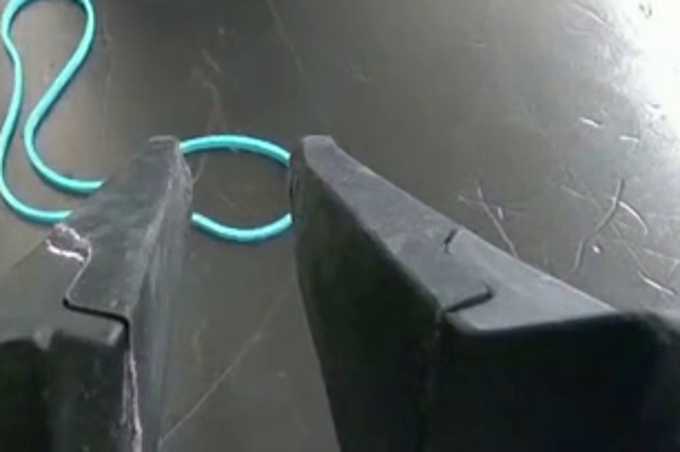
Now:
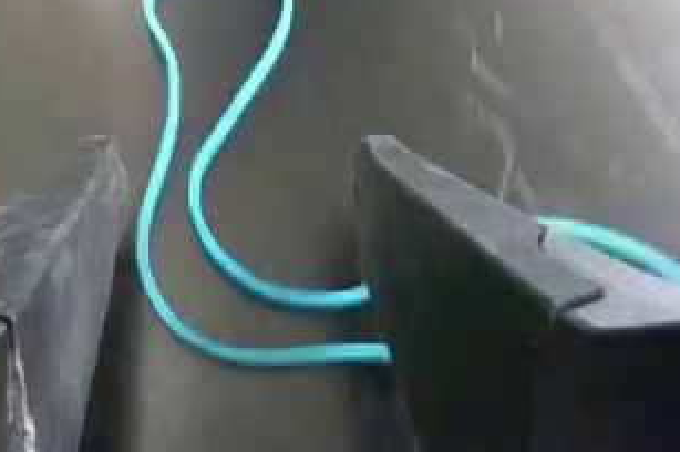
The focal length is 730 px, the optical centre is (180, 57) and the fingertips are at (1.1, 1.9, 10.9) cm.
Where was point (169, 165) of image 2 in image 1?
[13, 123]
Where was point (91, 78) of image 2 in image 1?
out of view
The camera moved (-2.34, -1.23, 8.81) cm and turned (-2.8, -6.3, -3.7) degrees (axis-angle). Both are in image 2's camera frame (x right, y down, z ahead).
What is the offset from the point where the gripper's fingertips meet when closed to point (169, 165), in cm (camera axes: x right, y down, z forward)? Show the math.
Same point in image 1: (13, 123)
Lens distortion: small
Corrected for the turn = (13, 123) rotated by (2.8, 6.3, 3.7) degrees = (93, 78)
Shift in y = 78 − 165 = -87 px
Pixels from centre = 78 − 57 = 21 px
Depth = (focal length × move down − pixels from centre × move ahead) ÷ shift = (730 × (-1.23) − 21 × 8.81) ÷ (-87) = (-897.9 − 185.01) ÷ (-87) = -1082.91 ÷ (-87) = 12.4 cm
Right of the camera = (x − centre x) × depth ÷ focal length = (169 − 180) × 12.4 ÷ 730 = -0.2 cm
Down from the camera = (y − centre y) × depth ÷ focal length = (165 − 57) × 12.4 ÷ 730 = 1.8 cm
From the fingertips = (right, down, depth) − fingertips = (-0.2, 1.8, 12.4) − (1.1, 1.9, 10.9) = (-1.3, -0.1, 1.5) cm
Would the fingertips close on that exact spot? maybe
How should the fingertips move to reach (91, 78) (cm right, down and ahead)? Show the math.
Same point in image 1: out of view, so can't triangulate
Estimated depth ≈ 13.8 cm
Right of the camera = (x − centre x) × depth ÷ focal length = (91 − 180) × 13.8 ÷ 730 = -1.7 cm
Down from the camera = (y − centre y) × depth ÷ focal length = (78 − 57) × 13.8 ÷ 730 = 0.4 cm
From the fingertips = (right, down, depth) − fingertips = (-1.7, 0.4, 13.8) − (1.1, 1.9, 10.9) = (-2.8, -1.5, 2.9) cm
Would the fingertips close on that exact spot? no
